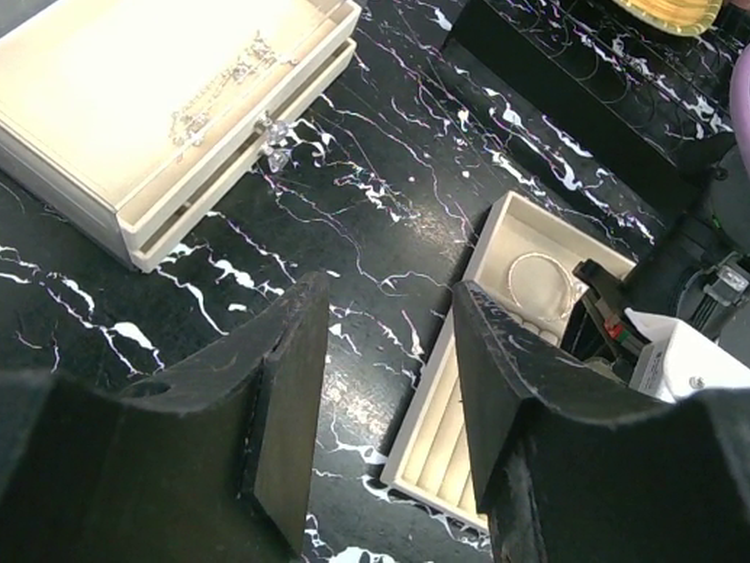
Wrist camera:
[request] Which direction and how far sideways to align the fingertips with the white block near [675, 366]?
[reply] right: 11.8 cm
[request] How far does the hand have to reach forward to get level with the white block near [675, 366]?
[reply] 2.6 cm
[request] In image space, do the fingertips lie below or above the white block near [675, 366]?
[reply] above
